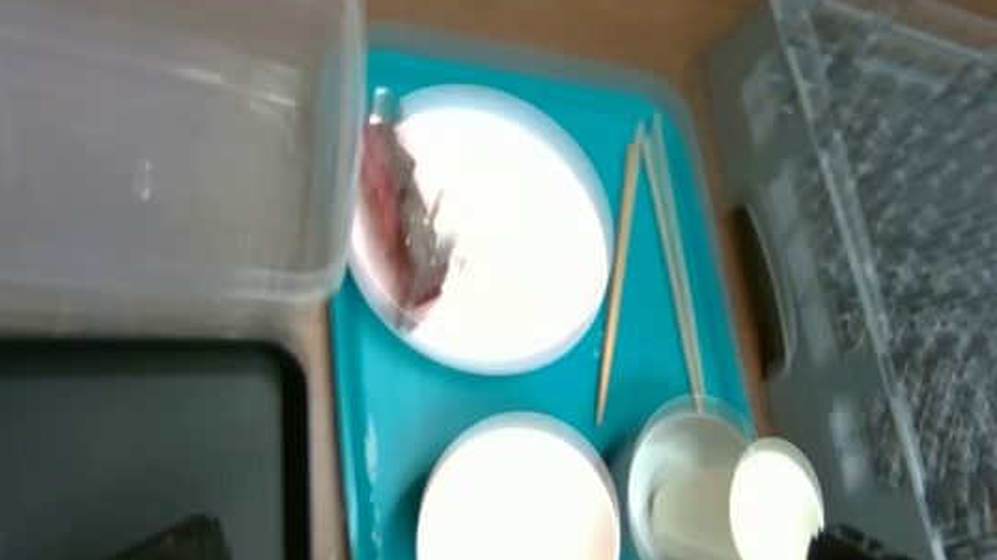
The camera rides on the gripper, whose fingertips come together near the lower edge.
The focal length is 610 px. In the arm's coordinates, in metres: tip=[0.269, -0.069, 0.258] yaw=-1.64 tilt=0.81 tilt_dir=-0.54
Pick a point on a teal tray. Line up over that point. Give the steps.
Teal tray: pixel (409, 402)
Where the gripper would land: (307, 501)
Gap right in the image ≈ 0.054 m
Gap up in the image ≈ 0.058 m
Image right, in the arm's axes = (cos(yaw), sin(yaw)) = (cos(-1.64), sin(-1.64)) = (-0.069, -0.998)
Image up, in the arm's axes = (-sin(yaw), cos(yaw)) = (0.998, -0.069)
Move = gap right × image right + gap up × image up = 0.054 × (-0.069, -0.998) + 0.058 × (0.998, -0.069) = (0.054, -0.058) m
Goal = tip + move = (0.269, -0.069) + (0.054, -0.058) = (0.323, -0.127) m
Length of the move = √(0.054² + (-0.058)²) = 0.079 m
Lined up before the move (within 0.02 m)? 0.079 ≥ 0.02, so no
